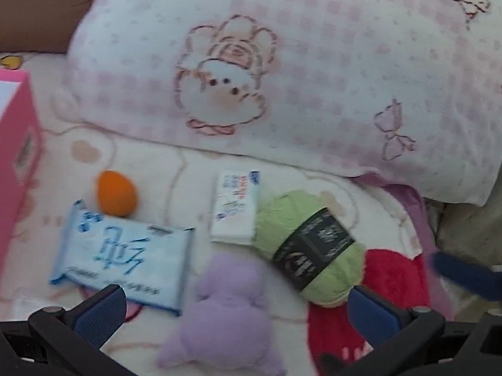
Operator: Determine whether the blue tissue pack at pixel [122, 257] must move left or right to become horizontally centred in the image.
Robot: right
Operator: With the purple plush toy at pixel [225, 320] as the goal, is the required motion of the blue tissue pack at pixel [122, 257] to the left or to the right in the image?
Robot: right
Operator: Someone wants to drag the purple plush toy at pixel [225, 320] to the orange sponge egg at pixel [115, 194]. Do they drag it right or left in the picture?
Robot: left
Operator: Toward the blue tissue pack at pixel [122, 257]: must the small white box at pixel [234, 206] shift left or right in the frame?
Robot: left
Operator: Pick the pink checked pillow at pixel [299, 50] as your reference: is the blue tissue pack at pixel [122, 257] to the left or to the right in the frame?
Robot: left
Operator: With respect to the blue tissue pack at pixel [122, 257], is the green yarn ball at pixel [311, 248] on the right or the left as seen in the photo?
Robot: right
